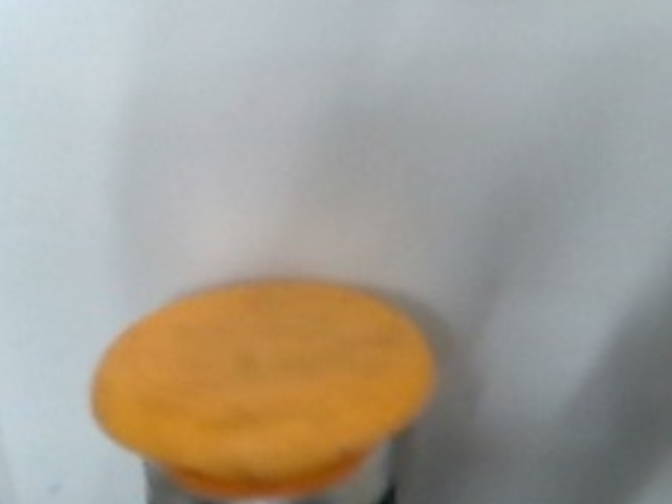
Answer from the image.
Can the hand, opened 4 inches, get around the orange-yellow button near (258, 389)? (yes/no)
yes
